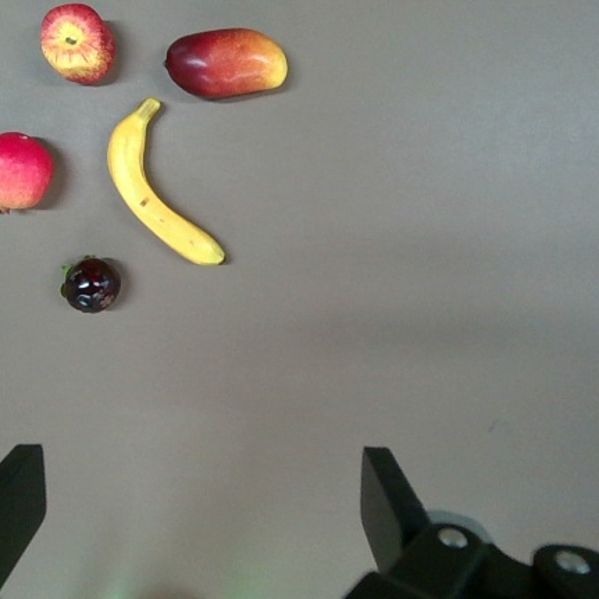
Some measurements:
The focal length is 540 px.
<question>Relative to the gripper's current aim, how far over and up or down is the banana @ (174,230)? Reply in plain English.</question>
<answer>Needs 5.7 cm to the left and 7.0 cm up to point at the banana @ (174,230).</answer>
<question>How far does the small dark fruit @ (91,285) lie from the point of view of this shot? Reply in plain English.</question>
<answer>I'd say 57.9 cm.</answer>
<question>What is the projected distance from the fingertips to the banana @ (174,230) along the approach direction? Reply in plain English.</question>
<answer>41.8 cm from the fingertips.</answer>
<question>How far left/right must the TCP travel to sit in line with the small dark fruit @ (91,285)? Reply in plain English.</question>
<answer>14.7 cm to the left to line up with the small dark fruit @ (91,285).</answer>
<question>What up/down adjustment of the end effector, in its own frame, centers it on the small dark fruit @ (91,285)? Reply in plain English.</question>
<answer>Offset is 1.1 cm up.</answer>
